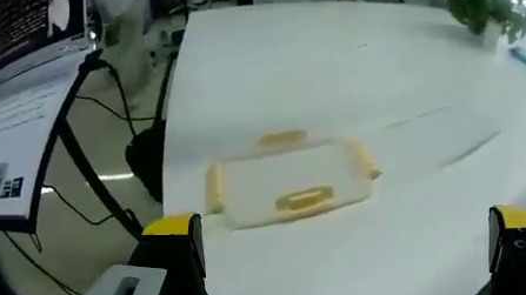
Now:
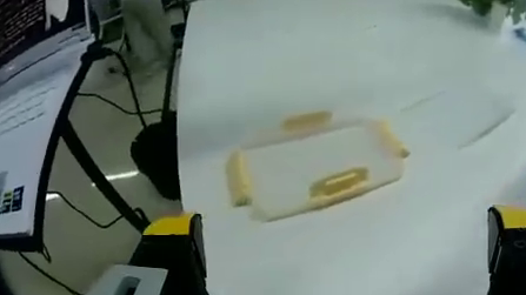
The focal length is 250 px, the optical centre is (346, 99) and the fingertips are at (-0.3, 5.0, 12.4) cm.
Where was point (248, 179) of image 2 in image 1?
[221, 189]
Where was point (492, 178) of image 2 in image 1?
[468, 199]
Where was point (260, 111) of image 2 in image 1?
[242, 125]
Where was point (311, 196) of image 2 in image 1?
[277, 210]
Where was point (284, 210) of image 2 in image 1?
[252, 221]
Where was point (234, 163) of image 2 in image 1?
[212, 174]
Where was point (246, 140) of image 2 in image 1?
[226, 153]
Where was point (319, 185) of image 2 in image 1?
[284, 200]
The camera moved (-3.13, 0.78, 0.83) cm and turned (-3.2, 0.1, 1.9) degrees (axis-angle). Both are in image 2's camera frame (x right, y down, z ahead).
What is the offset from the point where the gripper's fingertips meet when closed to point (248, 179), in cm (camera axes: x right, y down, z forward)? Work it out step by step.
Same point in image 1: (221, 189)
Lens distortion: too large to triangulate
Depth ≈ 24.4 cm
Right of the camera ≈ -10.6 cm
Down from the camera ≈ 8.6 cm
Offset = (right, down, depth) - fingertips = (-10.6, 8.6, 24.4) - (-0.3, 5.0, 12.4) = (-10.3, 3.6, 12.0) cm
Between the fingers? no
